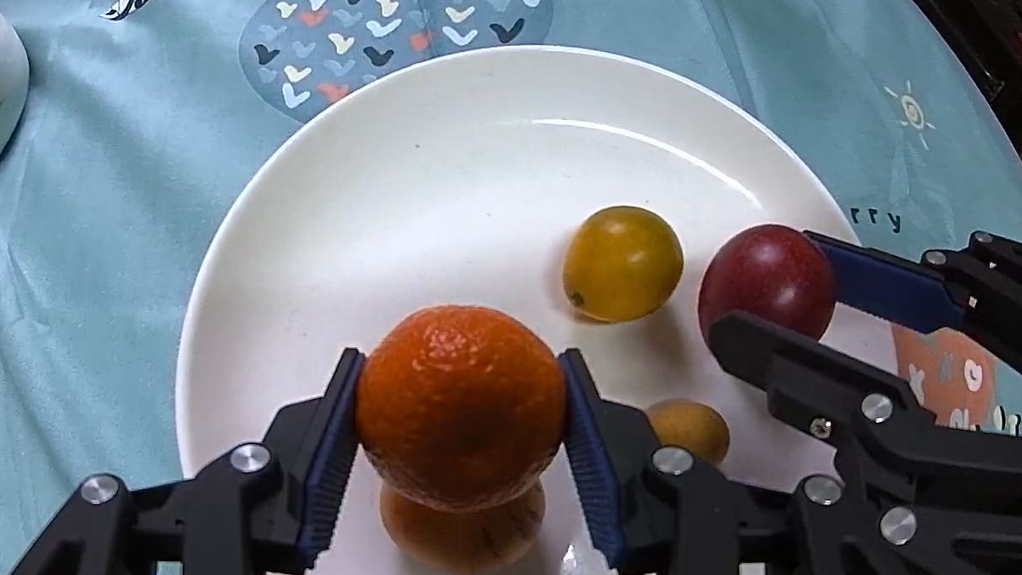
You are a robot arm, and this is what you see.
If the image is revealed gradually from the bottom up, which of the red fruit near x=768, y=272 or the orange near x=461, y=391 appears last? The red fruit.
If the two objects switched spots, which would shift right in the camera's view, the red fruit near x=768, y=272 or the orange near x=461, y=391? The orange.
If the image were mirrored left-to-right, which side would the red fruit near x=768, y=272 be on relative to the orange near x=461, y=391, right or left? Left.
